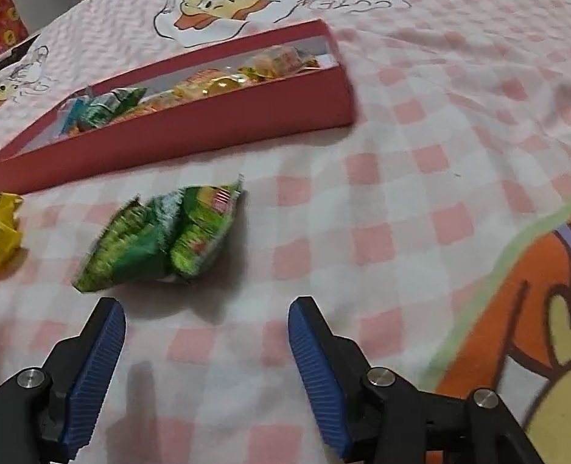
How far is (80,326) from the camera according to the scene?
0.137m

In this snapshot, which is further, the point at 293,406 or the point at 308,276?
the point at 308,276

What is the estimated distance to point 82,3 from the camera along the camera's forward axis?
690mm

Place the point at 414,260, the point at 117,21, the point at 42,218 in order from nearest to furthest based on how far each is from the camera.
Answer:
the point at 414,260, the point at 42,218, the point at 117,21

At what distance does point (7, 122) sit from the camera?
0.394m

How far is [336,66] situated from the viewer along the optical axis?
0.175m

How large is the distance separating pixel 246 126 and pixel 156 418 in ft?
0.490

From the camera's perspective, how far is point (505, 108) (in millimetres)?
202

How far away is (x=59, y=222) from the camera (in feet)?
0.601

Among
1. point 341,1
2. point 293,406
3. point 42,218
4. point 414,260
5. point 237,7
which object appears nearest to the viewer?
point 293,406

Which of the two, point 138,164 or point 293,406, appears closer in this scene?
point 293,406

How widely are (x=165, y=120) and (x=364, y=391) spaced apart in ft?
0.563

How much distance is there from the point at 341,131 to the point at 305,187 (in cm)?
4.3

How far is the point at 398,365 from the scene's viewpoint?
0.113m

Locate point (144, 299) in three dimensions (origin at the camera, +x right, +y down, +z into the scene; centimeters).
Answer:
(-5.7, 2.9, 14.6)

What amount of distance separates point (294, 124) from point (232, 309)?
0.105m

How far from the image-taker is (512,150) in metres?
0.161

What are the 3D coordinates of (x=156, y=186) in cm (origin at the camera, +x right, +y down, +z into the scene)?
(-6.9, -2.4, 19.2)

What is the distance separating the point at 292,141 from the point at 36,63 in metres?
0.768

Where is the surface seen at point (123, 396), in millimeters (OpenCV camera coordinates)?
(-56, 61, 117)

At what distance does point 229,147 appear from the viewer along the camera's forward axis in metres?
0.205

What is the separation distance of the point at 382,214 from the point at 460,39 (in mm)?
243

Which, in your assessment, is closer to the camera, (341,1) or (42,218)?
(42,218)
